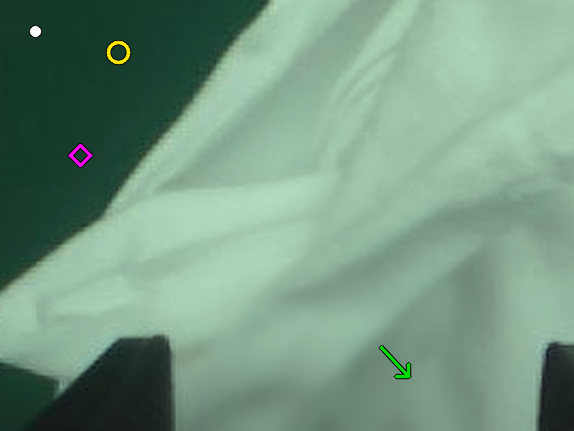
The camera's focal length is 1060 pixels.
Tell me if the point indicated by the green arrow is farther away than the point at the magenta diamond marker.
no
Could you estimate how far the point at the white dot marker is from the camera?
351 mm
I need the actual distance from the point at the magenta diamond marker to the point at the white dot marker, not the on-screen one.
52 mm
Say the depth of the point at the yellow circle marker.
329 mm
